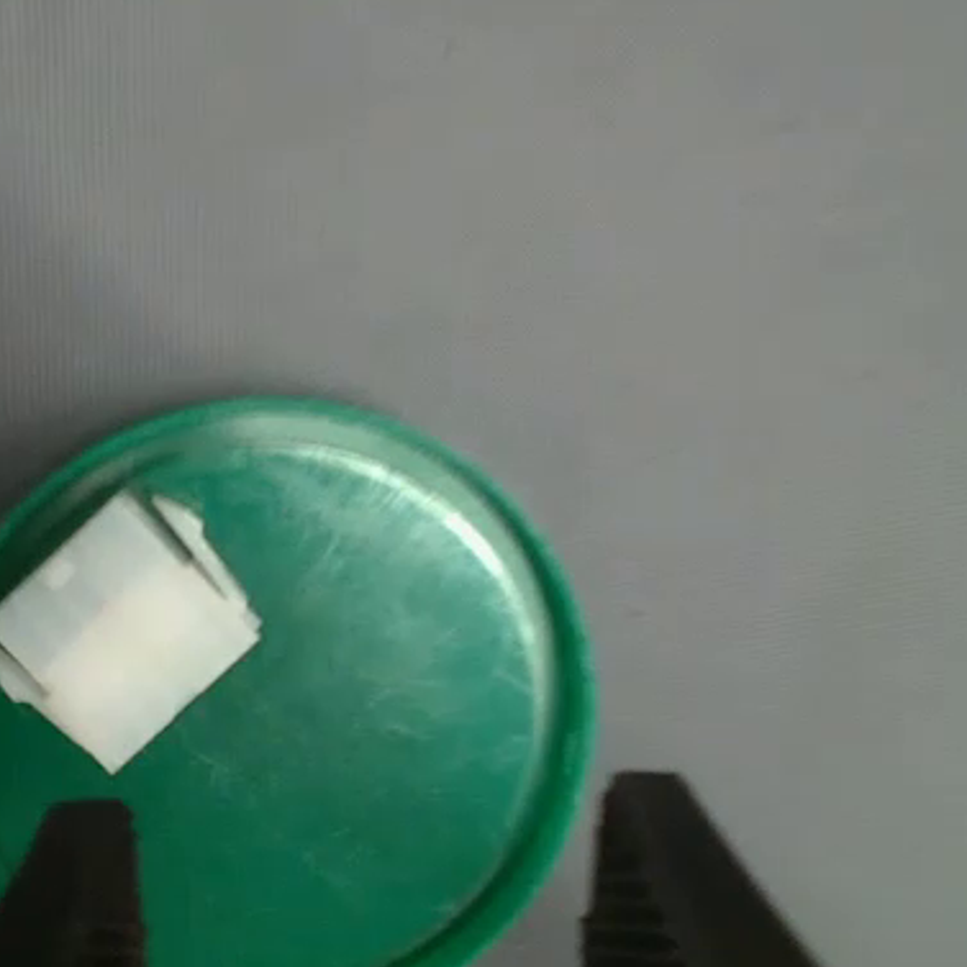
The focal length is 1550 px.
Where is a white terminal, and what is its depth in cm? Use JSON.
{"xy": [121, 629], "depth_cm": 18.7}
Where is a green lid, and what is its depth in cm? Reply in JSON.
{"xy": [414, 709], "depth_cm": 20.4}
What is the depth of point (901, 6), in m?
0.191
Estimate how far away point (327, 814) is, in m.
0.207
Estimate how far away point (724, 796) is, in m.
0.214
